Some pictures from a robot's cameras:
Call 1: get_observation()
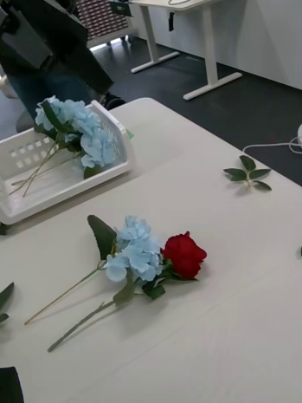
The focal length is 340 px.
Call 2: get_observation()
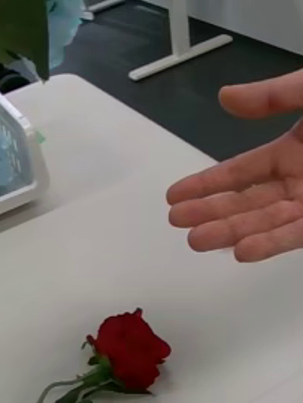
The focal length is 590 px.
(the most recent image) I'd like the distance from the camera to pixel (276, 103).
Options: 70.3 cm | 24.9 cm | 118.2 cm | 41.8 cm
41.8 cm
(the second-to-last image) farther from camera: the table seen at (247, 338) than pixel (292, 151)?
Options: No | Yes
No
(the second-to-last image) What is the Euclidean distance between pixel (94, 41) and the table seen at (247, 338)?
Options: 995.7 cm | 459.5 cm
459.5 cm
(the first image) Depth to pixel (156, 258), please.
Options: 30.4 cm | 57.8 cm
57.8 cm
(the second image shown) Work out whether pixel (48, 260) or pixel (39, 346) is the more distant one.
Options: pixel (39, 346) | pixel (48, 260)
pixel (48, 260)
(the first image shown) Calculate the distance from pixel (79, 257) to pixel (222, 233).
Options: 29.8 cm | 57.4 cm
29.8 cm
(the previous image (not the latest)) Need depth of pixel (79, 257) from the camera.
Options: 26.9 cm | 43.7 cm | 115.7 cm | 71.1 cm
71.1 cm
